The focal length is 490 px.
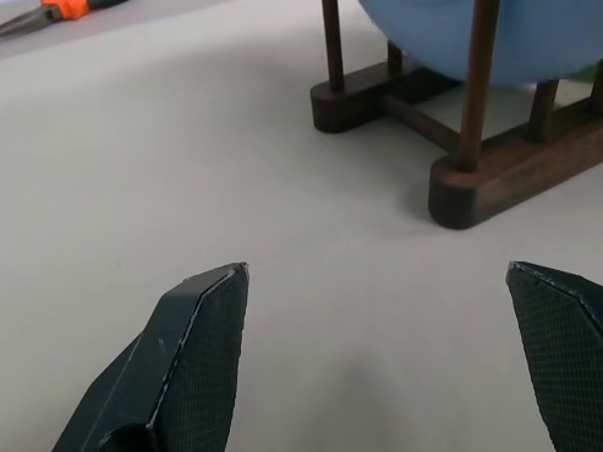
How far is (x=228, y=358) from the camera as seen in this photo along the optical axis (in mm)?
88

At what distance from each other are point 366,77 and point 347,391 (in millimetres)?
180

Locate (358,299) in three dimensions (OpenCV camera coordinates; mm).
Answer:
(20, 26, 165)

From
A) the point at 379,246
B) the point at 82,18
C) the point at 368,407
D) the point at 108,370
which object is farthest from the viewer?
the point at 82,18

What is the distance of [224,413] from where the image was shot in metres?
0.083

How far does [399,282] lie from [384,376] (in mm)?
43

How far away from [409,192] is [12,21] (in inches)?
16.82

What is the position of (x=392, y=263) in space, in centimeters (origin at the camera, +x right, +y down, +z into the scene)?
(3.4, 1.4, 18.0)

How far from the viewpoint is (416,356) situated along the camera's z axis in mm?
141

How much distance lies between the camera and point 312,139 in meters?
0.260

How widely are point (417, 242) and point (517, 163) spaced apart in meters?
0.051

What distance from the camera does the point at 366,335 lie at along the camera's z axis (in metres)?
0.150

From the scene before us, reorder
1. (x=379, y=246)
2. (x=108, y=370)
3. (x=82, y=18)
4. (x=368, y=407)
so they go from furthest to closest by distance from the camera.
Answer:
(x=82, y=18) > (x=379, y=246) > (x=368, y=407) > (x=108, y=370)

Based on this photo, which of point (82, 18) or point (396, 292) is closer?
point (396, 292)

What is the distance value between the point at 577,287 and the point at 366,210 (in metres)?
0.132

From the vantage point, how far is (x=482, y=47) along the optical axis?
0.153 meters

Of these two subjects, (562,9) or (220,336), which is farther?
(562,9)

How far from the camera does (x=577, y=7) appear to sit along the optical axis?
140mm

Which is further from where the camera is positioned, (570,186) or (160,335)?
(570,186)

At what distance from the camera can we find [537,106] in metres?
0.188

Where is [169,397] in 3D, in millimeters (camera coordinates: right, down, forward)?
(-17, 22, 63)

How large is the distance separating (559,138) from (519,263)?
12.2cm

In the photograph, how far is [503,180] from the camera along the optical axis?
183 mm
